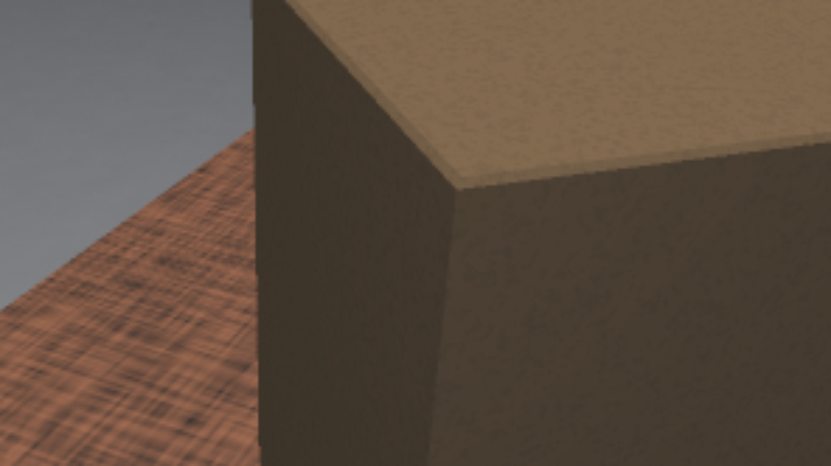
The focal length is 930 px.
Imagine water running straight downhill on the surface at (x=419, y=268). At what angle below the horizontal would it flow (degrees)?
90
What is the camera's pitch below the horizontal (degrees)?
30
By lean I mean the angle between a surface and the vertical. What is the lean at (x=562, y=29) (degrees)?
90
